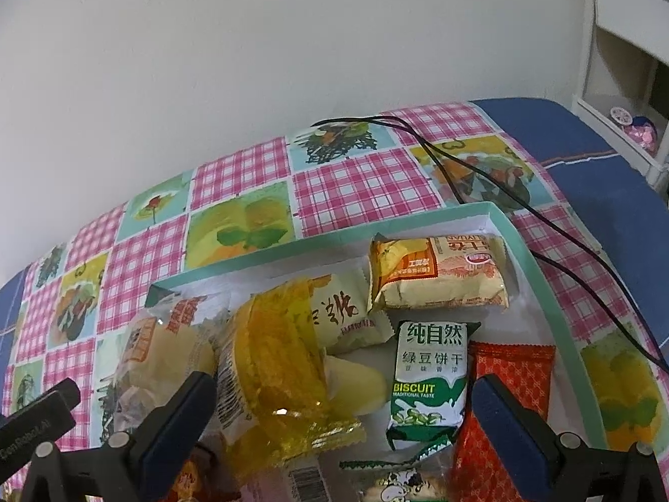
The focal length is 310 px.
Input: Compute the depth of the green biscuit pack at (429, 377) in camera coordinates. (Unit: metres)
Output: Maybe 0.155 metres.
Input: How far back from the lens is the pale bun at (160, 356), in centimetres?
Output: That's 13.5 centimetres.
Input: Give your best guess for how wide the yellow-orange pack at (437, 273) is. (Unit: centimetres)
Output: Looks like 4.5 centimetres.
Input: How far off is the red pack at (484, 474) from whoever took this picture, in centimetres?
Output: It's 12.5 centimetres away.
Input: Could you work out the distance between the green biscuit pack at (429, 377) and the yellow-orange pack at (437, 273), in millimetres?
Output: They're about 59 millimetres apart.
